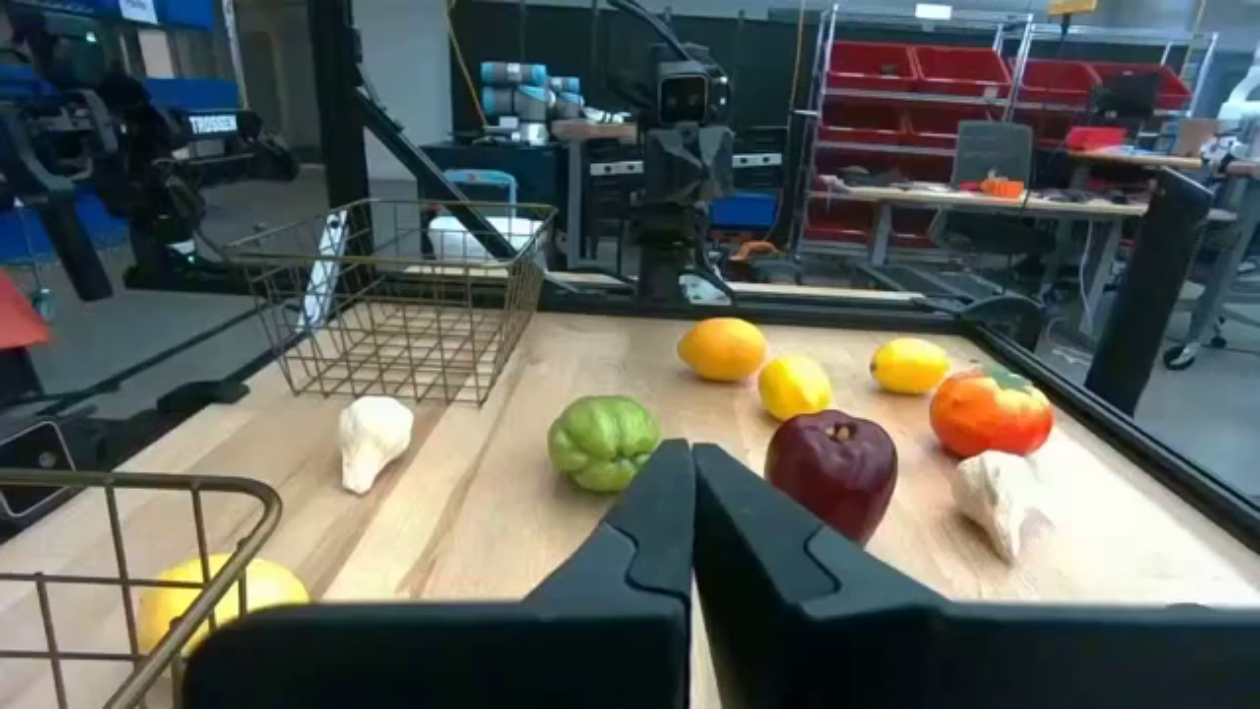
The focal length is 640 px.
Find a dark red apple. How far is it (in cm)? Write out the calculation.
Position in the image: (833, 451)
Edge pixels: (780, 426), (888, 498)
Apparent size = √((888 − 780)² + (498 − 426)²) = 130 px
Real size ≈ 6.6 cm
Distance from the camera = focal length × real size ÷ apparent size = 640 × 6.6 ÷ 130 = 32.5 cm
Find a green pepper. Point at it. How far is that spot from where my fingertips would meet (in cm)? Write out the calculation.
Where the fingertips would meet: pixel (698, 466), depth ≈ 10.9 cm
Green pepper: pixel (605, 432), depth ≈ 38.8 cm
Ahead = object depth − fingertip depth = 38.8 − 10.9 = 27.9 cm
Right of the fingertips ≈ -2.9 cm
Down from the fingertips ≈ 2.7 cm
Distance = √(ahead² + right² + down²) = √(27.9² + (-2.9)² + 2.7²) = 28.2 cm
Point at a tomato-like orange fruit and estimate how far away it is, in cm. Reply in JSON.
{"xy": [991, 410], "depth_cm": 45.1}
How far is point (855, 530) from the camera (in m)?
0.329
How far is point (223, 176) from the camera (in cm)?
78.9
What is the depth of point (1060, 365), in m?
3.072
